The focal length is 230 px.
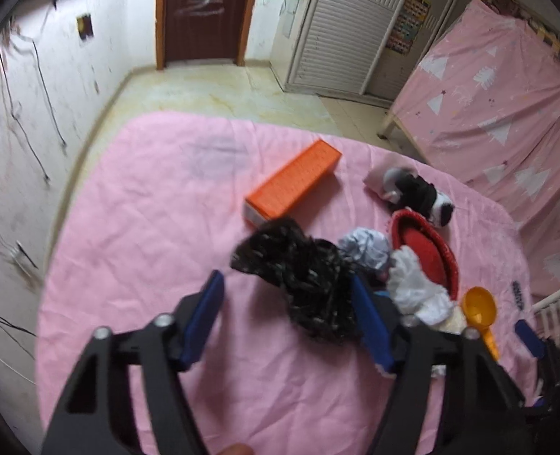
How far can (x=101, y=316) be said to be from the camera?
100 mm

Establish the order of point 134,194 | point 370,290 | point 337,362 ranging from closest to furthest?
point 370,290 < point 337,362 < point 134,194

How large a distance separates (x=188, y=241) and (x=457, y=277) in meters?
0.161

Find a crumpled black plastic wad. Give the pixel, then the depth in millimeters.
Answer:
(302, 280), 102 millimeters

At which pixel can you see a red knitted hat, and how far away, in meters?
(428, 254), 0.099 meters

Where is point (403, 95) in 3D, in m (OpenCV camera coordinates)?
(0.897, -0.959, 1.281)

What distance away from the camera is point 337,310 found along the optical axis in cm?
10.2

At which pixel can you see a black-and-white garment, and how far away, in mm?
[417, 195], 166 mm

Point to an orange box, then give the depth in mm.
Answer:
(294,180), 150 mm

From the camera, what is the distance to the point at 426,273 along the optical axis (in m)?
0.095

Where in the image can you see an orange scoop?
[480, 313]

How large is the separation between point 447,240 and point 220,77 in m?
2.151

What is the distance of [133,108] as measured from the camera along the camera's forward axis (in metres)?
1.300

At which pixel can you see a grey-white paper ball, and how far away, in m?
(365, 246), 0.133 m

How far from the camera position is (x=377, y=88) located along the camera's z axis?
1847mm

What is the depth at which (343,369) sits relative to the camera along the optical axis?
0.116m

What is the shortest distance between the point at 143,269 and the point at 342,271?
0.116 m

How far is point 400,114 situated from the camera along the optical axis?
1371 mm

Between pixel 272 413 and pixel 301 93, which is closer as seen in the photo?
pixel 272 413

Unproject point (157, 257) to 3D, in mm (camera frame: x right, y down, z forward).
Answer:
(-77, 19, 129)

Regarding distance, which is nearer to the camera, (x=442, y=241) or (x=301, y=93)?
(x=442, y=241)

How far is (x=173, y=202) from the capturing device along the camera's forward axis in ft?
0.491

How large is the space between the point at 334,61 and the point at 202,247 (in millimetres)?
2011
